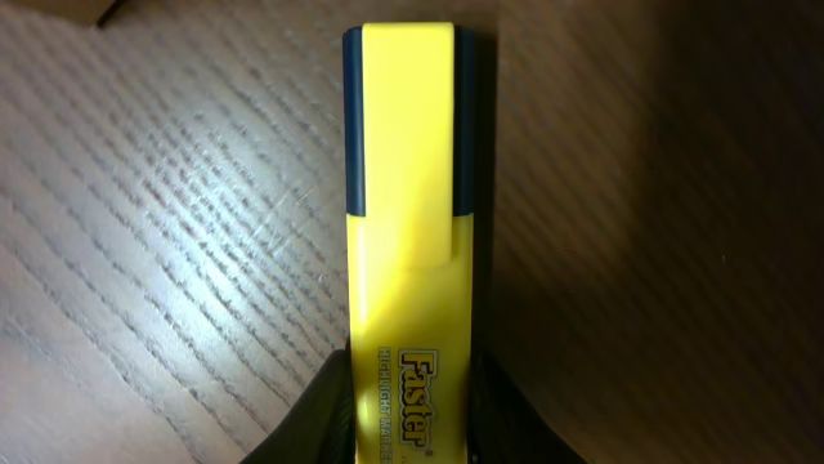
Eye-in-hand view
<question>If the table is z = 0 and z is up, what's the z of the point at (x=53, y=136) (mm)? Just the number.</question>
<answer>0</answer>
